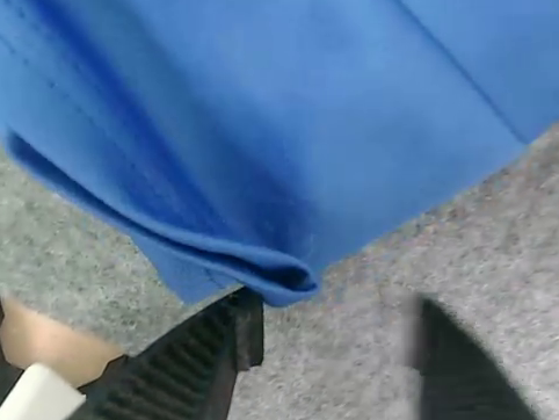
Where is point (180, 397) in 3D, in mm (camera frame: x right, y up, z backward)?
(-17, -33, -92)

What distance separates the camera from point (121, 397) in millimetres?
91

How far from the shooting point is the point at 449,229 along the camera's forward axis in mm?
140

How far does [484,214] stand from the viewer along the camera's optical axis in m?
0.138

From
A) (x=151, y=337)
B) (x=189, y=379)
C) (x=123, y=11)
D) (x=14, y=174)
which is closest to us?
(x=189, y=379)

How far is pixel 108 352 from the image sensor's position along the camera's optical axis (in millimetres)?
168

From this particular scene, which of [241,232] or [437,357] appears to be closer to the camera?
[437,357]

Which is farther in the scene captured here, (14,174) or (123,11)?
(14,174)

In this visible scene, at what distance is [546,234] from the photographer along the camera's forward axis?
0.140 m

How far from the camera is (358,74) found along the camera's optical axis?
0.119 meters

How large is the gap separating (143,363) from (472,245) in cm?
9.2

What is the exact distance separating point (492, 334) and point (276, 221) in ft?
0.248

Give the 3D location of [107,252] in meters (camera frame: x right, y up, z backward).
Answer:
(-0.048, -0.012, -0.148)

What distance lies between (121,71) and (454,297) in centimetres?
10.8

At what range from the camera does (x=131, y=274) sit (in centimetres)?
15.1

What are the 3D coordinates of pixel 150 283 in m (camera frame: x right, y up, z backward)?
(-0.037, -0.021, -0.152)

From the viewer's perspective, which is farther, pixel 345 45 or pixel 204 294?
pixel 204 294

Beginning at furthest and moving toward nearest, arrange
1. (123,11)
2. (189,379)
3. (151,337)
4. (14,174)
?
(151,337) > (14,174) > (123,11) > (189,379)

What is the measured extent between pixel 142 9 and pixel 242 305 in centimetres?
7.0

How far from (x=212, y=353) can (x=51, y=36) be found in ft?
0.257

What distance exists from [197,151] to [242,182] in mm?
14

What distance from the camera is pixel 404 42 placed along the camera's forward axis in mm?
116

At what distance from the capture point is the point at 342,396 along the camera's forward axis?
6.58 inches
